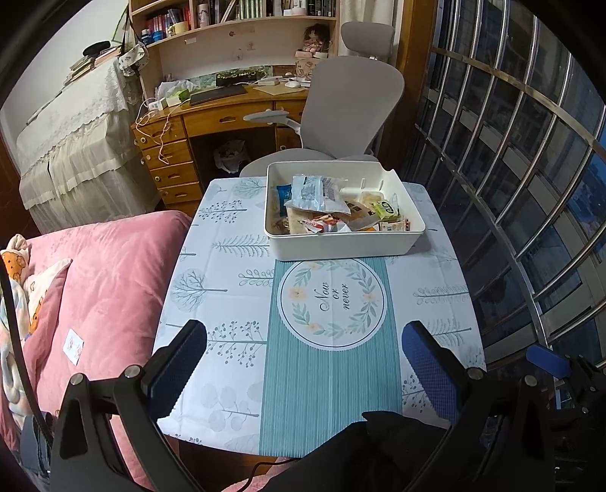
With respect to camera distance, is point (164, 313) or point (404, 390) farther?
point (164, 313)

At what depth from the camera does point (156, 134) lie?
3.222 ft

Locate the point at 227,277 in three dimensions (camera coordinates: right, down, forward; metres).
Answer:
(-0.148, 0.044, 0.452)

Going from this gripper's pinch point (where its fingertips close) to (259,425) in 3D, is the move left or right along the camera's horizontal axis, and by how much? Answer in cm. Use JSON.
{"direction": "left", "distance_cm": 6.5}

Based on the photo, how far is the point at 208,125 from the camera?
102.2 centimetres

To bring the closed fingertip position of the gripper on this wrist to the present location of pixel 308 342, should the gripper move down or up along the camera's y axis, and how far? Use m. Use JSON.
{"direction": "down", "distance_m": 0.111}

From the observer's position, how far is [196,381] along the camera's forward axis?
328 millimetres

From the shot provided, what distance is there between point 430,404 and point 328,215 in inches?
16.12

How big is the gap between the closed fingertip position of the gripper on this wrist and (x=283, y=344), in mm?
271

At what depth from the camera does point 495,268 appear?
19.02 inches

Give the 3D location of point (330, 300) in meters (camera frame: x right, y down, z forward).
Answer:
(0.055, 0.081, 0.424)

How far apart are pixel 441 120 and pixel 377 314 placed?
2.469 ft

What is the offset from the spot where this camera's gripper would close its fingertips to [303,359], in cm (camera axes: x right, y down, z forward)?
(0.5, 13.6, 23.0)

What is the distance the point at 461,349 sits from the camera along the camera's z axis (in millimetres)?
354

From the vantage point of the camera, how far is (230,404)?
0.311 meters

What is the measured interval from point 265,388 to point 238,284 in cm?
20.4

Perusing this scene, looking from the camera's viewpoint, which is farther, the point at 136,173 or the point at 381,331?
the point at 136,173

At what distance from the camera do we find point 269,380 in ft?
1.108

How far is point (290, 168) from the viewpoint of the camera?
55.2 cm

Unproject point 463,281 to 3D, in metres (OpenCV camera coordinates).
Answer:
(0.376, 0.058, 0.445)

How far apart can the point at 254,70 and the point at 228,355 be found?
159.4 cm

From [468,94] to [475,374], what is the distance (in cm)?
81.2

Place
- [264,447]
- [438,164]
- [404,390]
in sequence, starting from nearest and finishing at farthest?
1. [264,447]
2. [404,390]
3. [438,164]

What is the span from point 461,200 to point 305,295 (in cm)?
60.4

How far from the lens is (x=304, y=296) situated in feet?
1.409

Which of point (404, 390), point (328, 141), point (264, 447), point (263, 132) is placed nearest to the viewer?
point (264, 447)

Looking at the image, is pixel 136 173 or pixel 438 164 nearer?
pixel 438 164
